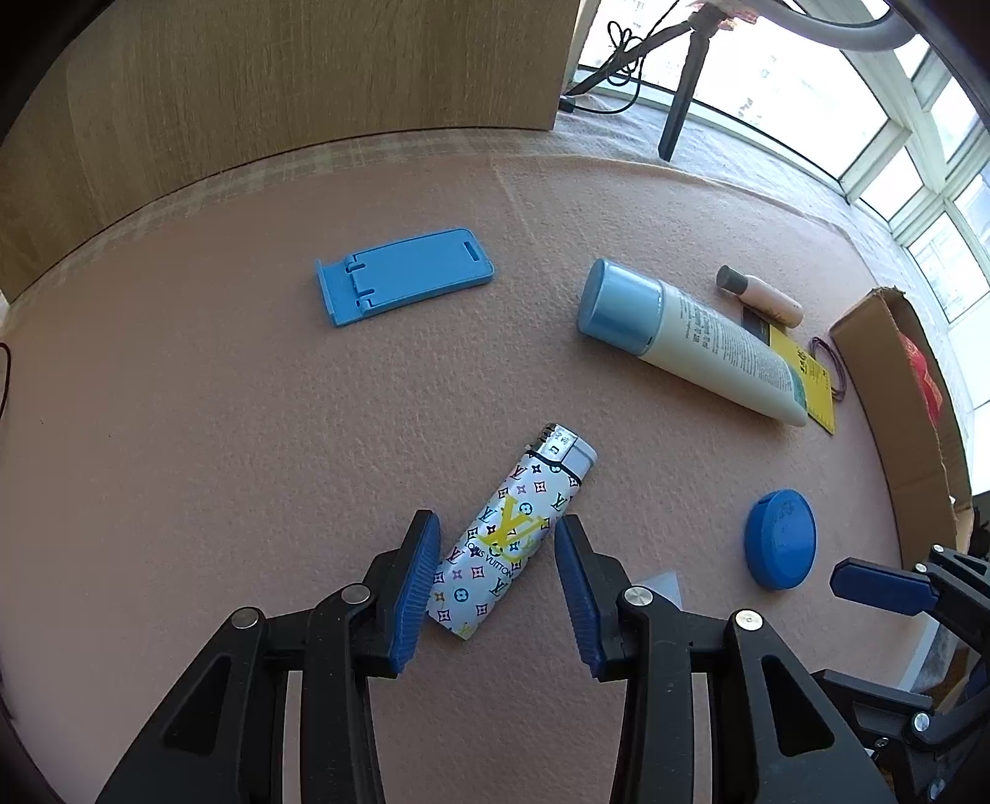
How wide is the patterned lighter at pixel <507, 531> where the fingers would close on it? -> Approximately 2.2 centimetres.
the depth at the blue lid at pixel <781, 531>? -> Approximately 13.5 centimetres.
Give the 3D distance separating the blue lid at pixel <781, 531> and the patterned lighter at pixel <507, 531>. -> Approximately 13.0 centimetres.
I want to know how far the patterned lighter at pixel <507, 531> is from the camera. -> Approximately 11.9 centimetres.
